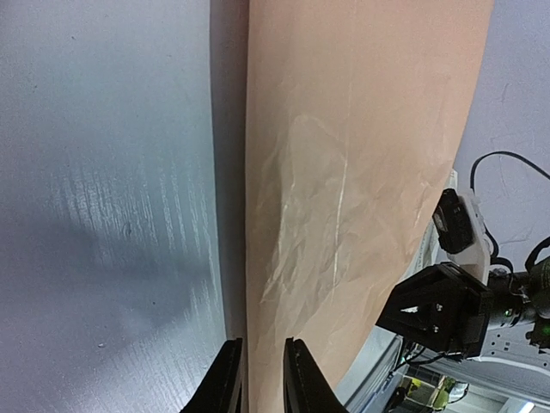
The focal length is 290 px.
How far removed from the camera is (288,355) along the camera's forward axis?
82mm

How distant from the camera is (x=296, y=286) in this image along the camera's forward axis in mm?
147

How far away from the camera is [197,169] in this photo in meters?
0.10

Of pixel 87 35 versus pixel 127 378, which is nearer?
pixel 87 35

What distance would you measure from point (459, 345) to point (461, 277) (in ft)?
0.20

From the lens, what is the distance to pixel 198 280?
0.346 feet

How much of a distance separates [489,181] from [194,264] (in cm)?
67.4

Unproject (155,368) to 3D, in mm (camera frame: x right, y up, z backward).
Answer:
(-44, -66, -96)

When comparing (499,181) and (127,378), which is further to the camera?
(499,181)

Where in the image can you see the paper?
(361,173)

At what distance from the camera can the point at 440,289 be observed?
208 millimetres

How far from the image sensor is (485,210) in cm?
54.3

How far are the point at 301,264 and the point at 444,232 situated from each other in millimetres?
166

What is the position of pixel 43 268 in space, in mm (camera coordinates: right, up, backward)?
(-62, -18, -63)

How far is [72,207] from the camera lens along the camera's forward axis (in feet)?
0.22

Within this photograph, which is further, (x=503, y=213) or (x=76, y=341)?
(x=503, y=213)

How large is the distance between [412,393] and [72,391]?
97.2 cm

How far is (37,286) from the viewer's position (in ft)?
0.20
